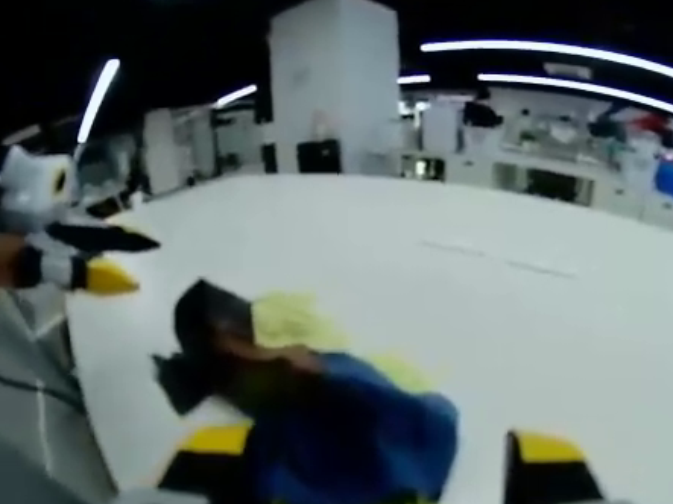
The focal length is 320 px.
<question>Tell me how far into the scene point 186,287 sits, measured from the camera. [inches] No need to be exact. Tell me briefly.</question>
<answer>19 inches from the camera.</answer>
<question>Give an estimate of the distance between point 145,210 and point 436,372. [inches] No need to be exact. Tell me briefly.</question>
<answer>Just about 60 inches.</answer>
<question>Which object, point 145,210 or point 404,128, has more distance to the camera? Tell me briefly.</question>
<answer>Probably point 404,128.</answer>
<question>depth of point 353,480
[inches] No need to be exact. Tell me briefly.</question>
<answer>Looks like 6 inches.</answer>
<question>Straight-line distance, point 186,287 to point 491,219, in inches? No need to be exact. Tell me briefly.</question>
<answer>Estimated: 26 inches.</answer>
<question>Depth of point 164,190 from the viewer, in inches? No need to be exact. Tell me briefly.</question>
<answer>Roughly 207 inches.</answer>
